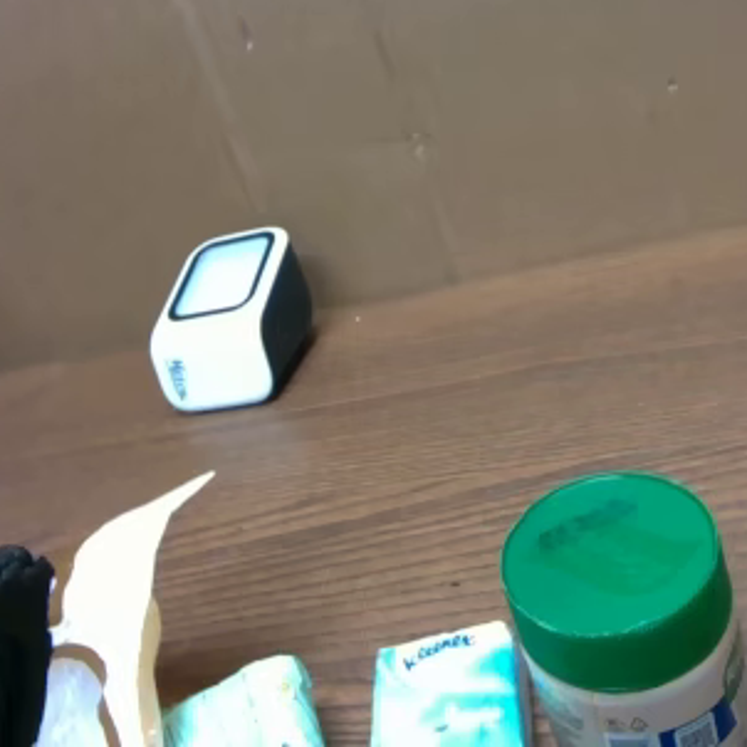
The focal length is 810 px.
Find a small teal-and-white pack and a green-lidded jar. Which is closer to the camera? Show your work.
Small teal-and-white pack: at (453, 691), depth ≈ 27.7 cm
Green-lidded jar: at (617, 599), depth ≈ 21.9 cm
Depths: 21.9 < 27.7
Closer to the camera: green-lidded jar
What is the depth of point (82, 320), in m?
0.746
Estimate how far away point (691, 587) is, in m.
0.217
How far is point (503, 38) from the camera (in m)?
0.568
